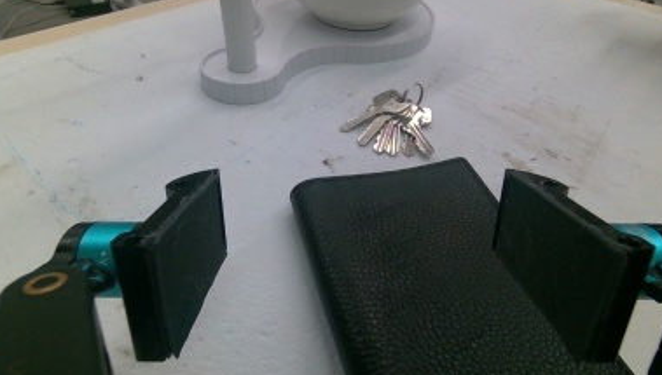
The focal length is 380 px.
[request] Guess how far the wallet at pixel column 444, row 274 is from the lens. (Unit: millimetres)
[reply] 150
[request] Guess how far the keys at pixel column 393, row 124 is from the lens. (Unit: millimetres)
[reply] 251
[request] Guess how far point column 390, row 215 is from the lens. (Unit: millimetres)
[reply] 170
[request] Guess how far point column 124, row 354 is from the lens. (Unit: millimetres)
[reply] 131
[request] Guess how far point column 32, row 281 is from the lens. (Unit: millimetres)
[reply] 64
[request] Guess how far point column 376, row 347 is from the lens. (Unit: millimetres)
[reply] 126
